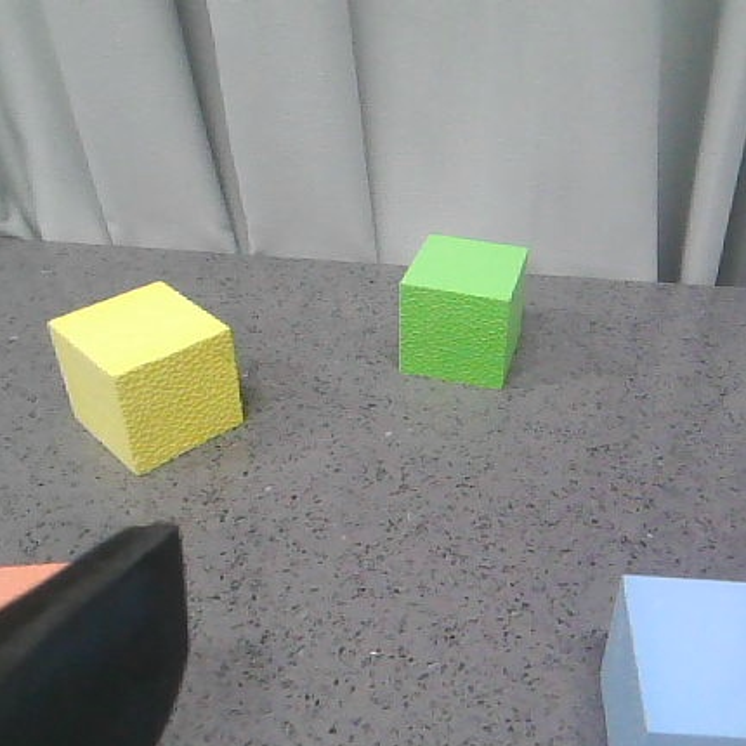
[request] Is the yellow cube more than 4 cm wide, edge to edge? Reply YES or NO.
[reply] YES
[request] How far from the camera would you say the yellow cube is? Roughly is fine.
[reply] 39 cm
